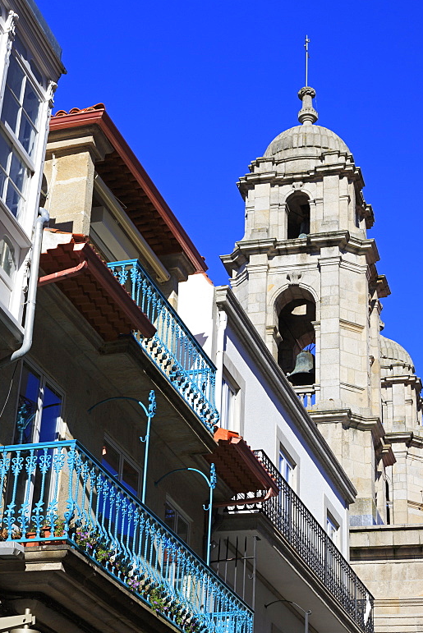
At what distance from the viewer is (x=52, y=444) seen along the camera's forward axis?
11398mm

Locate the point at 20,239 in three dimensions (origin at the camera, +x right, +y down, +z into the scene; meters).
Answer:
(-1.86, -0.75, 12.01)

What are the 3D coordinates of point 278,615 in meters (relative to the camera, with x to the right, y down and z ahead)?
(1.09, 4.84, 19.98)

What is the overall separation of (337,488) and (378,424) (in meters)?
10.4

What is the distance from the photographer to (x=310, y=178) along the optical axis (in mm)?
39161

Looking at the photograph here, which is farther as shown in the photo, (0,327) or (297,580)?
(297,580)

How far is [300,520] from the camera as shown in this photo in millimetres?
19987

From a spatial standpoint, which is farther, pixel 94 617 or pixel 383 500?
pixel 383 500

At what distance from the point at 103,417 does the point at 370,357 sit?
24590 mm

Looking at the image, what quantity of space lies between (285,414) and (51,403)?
951cm

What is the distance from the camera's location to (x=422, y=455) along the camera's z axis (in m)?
60.1

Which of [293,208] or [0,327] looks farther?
[293,208]

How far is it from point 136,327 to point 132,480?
247 cm

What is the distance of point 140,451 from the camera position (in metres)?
15.2

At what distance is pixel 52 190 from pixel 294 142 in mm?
27498

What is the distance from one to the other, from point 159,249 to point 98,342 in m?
3.62

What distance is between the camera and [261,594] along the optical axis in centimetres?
1925

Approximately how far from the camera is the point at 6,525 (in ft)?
36.6

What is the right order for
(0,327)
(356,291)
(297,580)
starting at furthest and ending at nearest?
(356,291)
(297,580)
(0,327)

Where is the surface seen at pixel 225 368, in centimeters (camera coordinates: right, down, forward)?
(21, 78, 1859)

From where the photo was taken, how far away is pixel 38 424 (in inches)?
497

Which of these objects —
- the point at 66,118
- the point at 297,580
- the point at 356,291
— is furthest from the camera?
the point at 356,291

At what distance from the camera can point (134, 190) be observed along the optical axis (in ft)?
51.2
